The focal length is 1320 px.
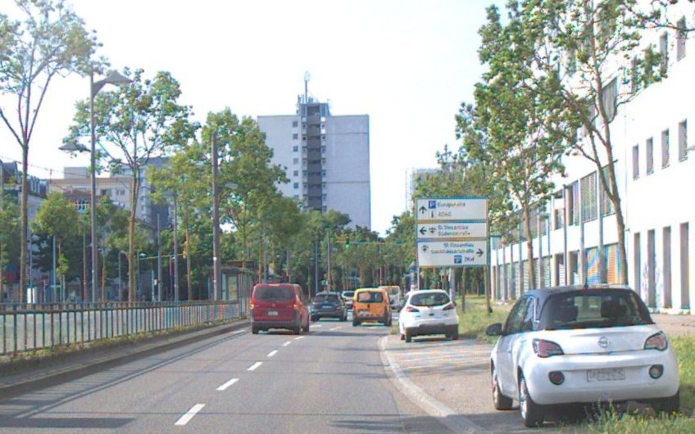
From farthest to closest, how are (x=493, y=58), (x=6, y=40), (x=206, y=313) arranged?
(x=206, y=313) > (x=6, y=40) > (x=493, y=58)

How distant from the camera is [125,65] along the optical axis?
3927cm

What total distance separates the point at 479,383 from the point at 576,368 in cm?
644

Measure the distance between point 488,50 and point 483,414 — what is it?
12115mm

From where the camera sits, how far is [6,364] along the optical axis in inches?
866

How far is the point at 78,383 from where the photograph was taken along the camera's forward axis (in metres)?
21.5

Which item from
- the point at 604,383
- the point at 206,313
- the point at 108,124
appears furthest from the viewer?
the point at 206,313

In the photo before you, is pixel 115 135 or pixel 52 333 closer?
pixel 52 333

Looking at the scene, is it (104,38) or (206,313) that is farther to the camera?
(206,313)

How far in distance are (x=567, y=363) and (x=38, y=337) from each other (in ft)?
43.8

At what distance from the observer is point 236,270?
220ft

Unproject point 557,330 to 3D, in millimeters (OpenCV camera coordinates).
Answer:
(2281, 1182, 14453)

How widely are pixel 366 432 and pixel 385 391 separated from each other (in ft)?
19.3

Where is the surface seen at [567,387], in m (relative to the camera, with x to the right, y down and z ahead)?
(2.36, 1.75, 14.23)

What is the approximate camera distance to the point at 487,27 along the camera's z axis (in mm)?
26655

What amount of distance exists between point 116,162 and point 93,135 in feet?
20.1

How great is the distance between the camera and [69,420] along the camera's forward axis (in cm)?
1560

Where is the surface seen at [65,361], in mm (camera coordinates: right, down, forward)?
(-5396, 2627, 25023)

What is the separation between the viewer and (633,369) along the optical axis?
14.4 metres

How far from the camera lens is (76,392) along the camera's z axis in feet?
64.3

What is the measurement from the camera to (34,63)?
89.1 feet

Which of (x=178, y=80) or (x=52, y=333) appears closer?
(x=52, y=333)

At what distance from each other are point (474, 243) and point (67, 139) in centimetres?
2276
